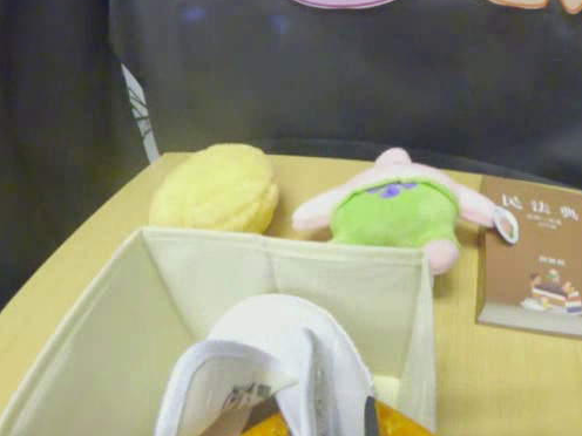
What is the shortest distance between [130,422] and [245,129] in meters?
0.719

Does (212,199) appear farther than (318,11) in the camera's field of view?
No

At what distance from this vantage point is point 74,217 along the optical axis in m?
0.752

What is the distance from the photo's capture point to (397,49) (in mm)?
619

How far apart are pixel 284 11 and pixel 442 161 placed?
0.463 meters

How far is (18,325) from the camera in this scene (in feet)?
1.348

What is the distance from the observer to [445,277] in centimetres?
39.4

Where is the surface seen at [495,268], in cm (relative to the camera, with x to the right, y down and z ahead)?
(20.8, 5.6, 35.1)

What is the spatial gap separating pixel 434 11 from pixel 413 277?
1.962 feet

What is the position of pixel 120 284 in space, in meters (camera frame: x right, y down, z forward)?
(-0.112, 0.045, 0.229)

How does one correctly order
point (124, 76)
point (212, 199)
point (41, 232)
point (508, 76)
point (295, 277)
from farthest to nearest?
point (124, 76)
point (41, 232)
point (508, 76)
point (212, 199)
point (295, 277)

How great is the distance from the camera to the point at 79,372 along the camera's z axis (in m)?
0.187

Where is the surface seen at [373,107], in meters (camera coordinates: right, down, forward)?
(0.152, -0.249, 0.705)

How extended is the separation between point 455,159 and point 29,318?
0.793 metres

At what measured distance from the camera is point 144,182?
701 mm

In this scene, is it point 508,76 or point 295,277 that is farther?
point 508,76

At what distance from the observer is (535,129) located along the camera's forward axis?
23.85 inches

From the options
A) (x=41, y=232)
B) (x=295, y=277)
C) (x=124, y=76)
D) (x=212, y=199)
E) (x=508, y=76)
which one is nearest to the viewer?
(x=295, y=277)

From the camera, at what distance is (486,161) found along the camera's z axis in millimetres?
686

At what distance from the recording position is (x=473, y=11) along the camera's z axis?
0.522 metres

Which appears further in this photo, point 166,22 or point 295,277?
point 166,22

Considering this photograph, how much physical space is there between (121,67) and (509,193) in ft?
2.795

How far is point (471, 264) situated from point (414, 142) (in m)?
0.394
